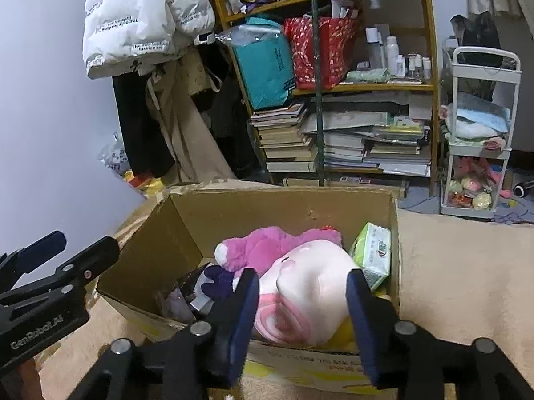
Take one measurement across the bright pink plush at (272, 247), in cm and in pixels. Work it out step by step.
Actual size ≈ 10.9 cm
Edge pixels: (220, 265), (333, 228)
Size in pixels = √((333 − 220)² + (265 − 228)²) = 119 px
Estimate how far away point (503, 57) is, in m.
0.470
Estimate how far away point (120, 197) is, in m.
1.102
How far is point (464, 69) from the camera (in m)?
0.528
